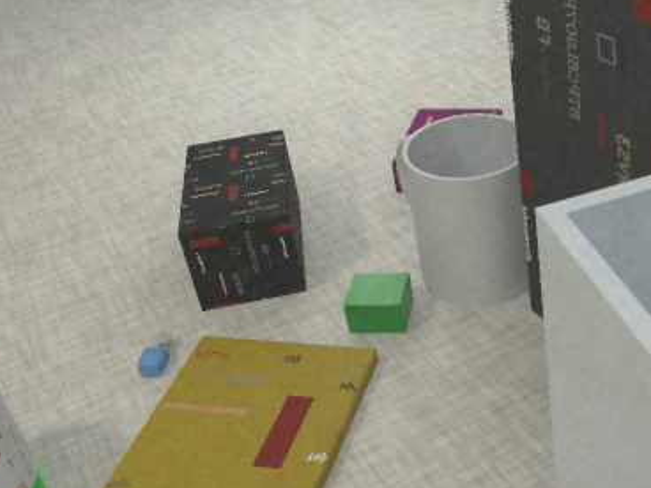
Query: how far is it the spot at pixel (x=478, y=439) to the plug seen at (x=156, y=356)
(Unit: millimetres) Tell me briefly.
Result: Around 219 millimeters, point to point.
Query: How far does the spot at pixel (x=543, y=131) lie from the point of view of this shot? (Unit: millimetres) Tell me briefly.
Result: 542 millimeters from the camera.
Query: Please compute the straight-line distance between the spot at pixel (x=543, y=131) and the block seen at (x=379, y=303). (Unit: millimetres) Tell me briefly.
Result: I'd say 165 millimeters.
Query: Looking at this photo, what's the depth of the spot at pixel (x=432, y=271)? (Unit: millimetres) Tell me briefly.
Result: That's 662 millimeters.
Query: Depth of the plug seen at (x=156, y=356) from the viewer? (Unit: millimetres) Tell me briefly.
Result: Maybe 662 millimeters.
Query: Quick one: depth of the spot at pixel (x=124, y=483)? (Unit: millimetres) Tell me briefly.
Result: The depth is 578 millimeters.
